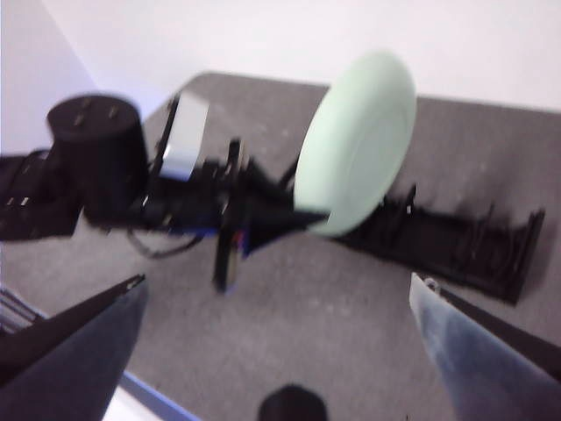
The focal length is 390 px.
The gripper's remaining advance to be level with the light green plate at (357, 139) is 0.27 meters.
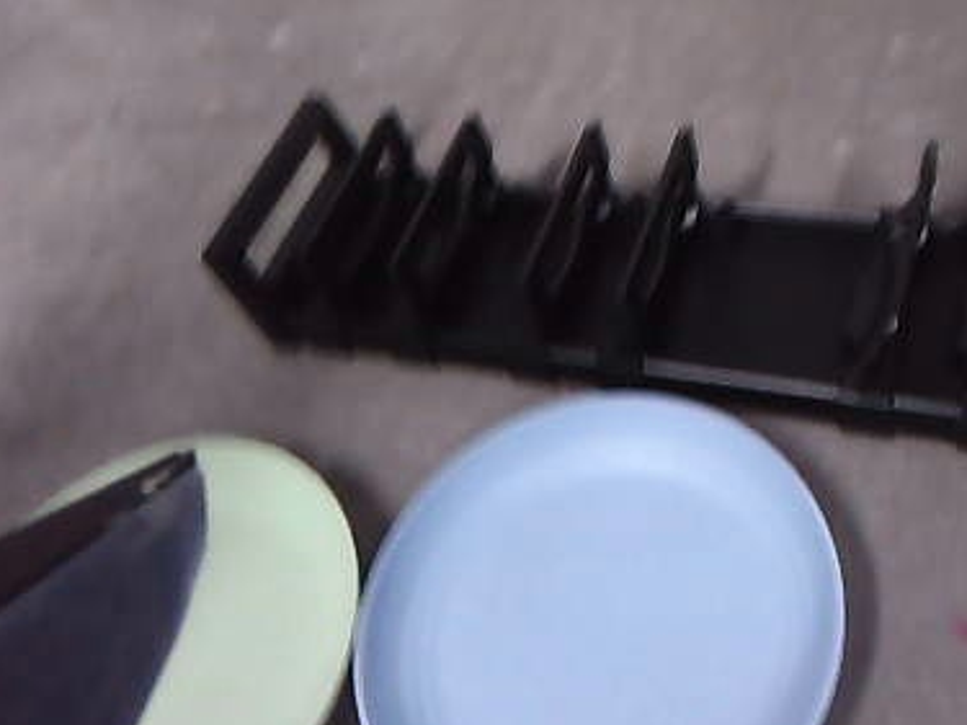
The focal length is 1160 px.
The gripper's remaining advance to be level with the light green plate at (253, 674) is 0.29 meters.
